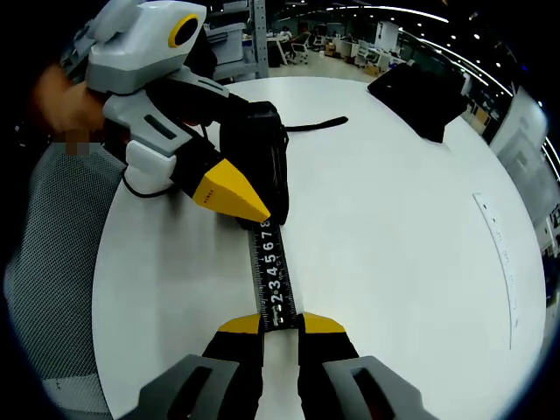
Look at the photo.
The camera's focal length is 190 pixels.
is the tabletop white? yes, it's white
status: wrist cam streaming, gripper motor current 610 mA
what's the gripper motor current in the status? 610 mA
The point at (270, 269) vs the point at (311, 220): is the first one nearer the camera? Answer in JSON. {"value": true}
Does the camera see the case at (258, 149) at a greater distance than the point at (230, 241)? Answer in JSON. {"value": false}
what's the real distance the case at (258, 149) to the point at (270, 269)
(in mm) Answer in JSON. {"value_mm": 89}
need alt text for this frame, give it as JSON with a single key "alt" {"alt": "Wrist camera view of yellow-tipped grippers at a black strip with white numbers on a white table in an office"}
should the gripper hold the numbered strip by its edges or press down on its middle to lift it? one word edges
